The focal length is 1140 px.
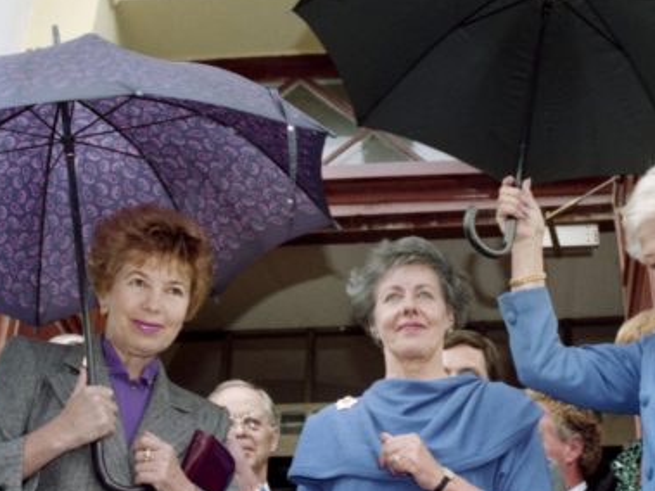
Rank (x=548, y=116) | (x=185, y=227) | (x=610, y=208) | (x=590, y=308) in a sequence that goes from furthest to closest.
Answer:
(x=590, y=308), (x=610, y=208), (x=548, y=116), (x=185, y=227)

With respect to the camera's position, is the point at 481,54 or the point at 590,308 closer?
the point at 481,54

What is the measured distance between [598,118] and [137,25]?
9.86 ft

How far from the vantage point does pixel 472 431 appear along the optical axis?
7.31ft

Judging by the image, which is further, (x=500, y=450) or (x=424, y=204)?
(x=424, y=204)

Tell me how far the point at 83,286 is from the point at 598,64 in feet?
4.08

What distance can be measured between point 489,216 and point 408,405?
7.56 feet

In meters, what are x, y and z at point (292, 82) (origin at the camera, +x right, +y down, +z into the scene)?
(-0.16, -0.76, 5.30)

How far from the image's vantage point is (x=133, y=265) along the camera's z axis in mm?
2128

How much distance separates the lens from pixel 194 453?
2011 mm

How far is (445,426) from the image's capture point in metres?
2.23

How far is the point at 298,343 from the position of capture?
7.77 meters

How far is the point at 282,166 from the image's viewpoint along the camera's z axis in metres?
2.45

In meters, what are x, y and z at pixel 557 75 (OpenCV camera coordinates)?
(0.52, -0.39, 2.56)

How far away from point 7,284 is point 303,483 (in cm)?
75

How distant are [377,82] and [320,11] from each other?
0.21 m

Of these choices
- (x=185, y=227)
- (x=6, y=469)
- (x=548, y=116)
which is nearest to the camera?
(x=6, y=469)

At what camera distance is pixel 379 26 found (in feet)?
8.64

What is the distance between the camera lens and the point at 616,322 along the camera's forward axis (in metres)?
7.16

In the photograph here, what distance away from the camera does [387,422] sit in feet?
7.42

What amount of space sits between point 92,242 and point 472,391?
815 millimetres

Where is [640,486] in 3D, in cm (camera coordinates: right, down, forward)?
(66, 51, 236)

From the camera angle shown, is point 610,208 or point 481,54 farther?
point 610,208
